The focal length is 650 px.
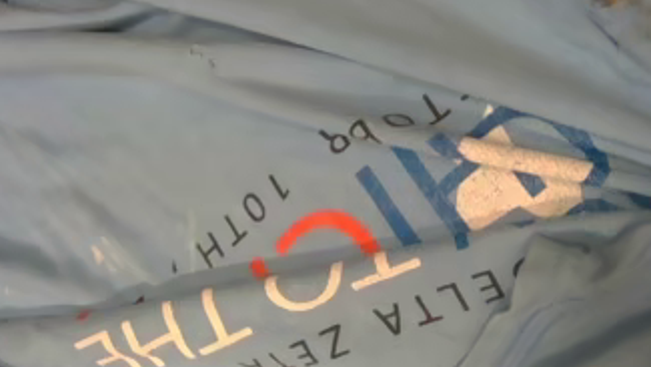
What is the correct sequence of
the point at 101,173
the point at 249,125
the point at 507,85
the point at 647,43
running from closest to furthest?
the point at 647,43 → the point at 507,85 → the point at 249,125 → the point at 101,173

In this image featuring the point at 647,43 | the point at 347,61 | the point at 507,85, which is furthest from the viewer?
the point at 347,61

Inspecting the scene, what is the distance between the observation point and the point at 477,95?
265 millimetres

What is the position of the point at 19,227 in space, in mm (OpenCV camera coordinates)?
(-177, 26, 382)

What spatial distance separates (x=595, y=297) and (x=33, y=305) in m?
0.307

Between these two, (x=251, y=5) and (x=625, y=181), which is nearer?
(x=625, y=181)

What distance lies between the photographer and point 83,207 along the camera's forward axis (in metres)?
0.361

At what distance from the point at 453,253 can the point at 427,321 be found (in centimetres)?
3.2

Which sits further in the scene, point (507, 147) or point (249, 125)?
point (249, 125)

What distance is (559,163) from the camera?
25.1cm

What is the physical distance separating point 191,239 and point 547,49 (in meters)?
0.191

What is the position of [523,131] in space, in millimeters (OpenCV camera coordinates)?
(80, -21, 258)

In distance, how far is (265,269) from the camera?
1.029 ft

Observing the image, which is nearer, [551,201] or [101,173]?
[551,201]

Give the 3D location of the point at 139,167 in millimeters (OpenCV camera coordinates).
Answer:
(-96, -8, 342)

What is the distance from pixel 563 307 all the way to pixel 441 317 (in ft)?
0.167

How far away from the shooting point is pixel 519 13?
256 mm

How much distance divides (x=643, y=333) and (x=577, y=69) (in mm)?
105

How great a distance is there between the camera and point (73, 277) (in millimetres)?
367

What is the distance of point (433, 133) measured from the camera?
0.274 meters

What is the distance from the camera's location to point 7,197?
0.385m

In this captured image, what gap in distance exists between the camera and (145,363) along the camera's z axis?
13.66 inches

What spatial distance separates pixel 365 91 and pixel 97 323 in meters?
0.199
